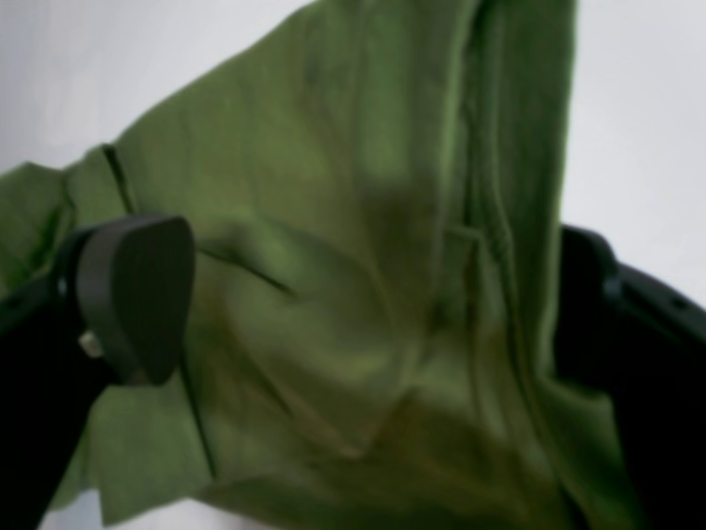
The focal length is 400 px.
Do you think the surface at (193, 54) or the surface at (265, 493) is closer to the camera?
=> the surface at (265, 493)
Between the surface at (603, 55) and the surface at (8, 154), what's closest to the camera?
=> the surface at (603, 55)
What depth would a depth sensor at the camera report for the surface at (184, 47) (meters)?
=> 0.210 m
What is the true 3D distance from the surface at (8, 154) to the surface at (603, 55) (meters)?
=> 0.442 m
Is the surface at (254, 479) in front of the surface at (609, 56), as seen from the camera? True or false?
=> false
